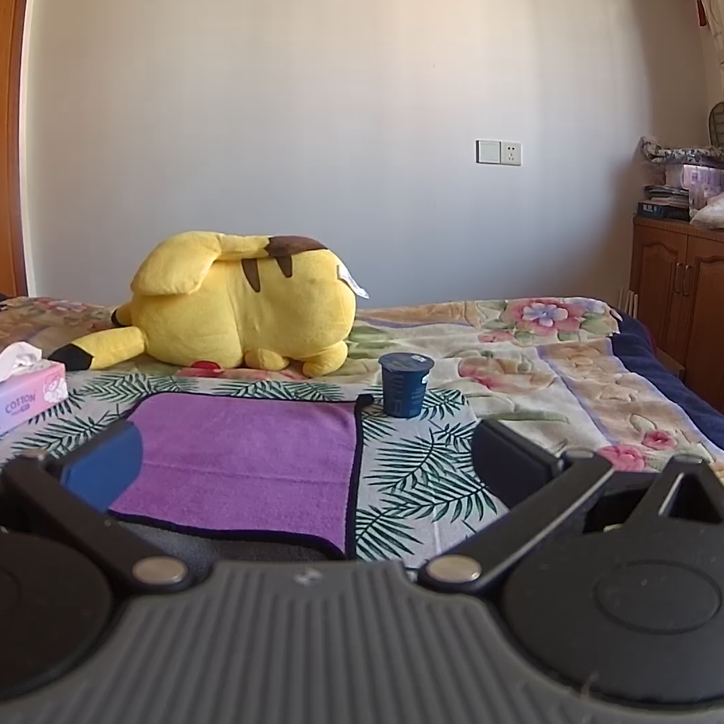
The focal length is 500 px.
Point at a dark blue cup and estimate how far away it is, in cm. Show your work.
Location: (406, 371)
Edges: (406, 352), (406, 417)
Size in the image = 417 - 352 = 65 px
Actual size ≈ 7.8 cm
Depth = focal length * actual size / size in the image = 500 * 7.8 / 65 = 60.0 cm
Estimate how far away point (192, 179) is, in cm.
175.5
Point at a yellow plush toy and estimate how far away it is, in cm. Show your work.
Location: (263, 300)
Edges: (207, 361), (211, 232)
Size in the image = sqrt((211 - 207)^2 + (361 - 232)^2) = 129 px
Actual size ≈ 20.8 cm
Depth = focal length * actual size / size in the image = 500 * 20.8 / 129 = 80.6 cm
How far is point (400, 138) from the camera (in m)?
1.645
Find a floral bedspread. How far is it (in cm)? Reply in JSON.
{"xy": [533, 365], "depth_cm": 76.9}
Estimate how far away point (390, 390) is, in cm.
58.0
